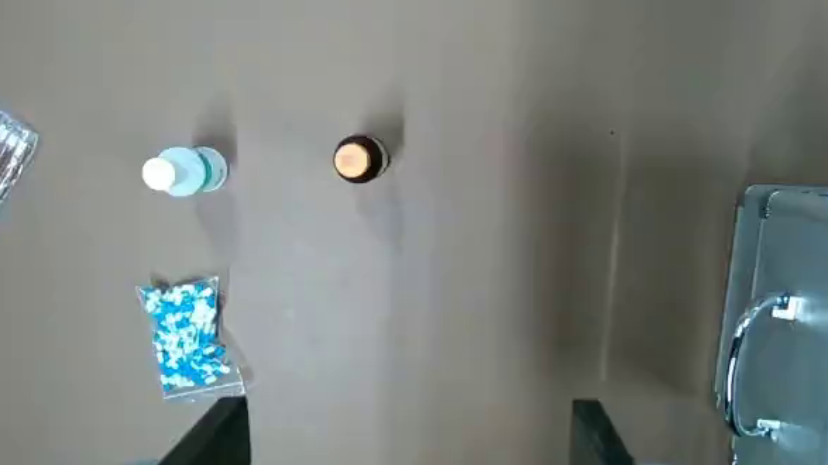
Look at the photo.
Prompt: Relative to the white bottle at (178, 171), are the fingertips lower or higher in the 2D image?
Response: Lower

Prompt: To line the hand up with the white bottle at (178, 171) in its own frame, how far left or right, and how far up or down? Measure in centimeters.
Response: Left 23.2 centimeters, up 6.1 centimeters

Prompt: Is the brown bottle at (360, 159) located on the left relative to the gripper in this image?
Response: Yep

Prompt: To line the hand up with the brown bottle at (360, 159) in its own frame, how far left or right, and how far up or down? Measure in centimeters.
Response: Left 6.8 centimeters, up 7.1 centimeters

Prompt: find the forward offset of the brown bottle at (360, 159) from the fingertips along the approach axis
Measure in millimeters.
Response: 329 millimeters

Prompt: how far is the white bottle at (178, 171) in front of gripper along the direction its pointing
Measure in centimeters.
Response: 33.5 centimeters

